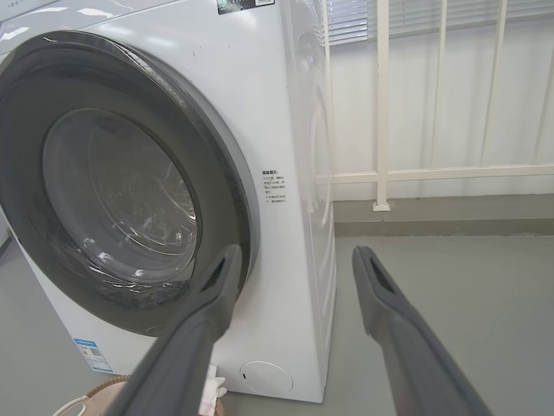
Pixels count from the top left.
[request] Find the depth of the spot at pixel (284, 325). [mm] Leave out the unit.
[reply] 448
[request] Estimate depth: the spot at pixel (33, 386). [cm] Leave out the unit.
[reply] 67.8
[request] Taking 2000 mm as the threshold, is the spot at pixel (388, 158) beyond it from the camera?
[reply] no
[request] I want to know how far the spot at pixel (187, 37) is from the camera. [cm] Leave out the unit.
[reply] 32.3
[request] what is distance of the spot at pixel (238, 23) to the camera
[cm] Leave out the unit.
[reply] 30.5
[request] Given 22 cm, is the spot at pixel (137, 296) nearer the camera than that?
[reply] no
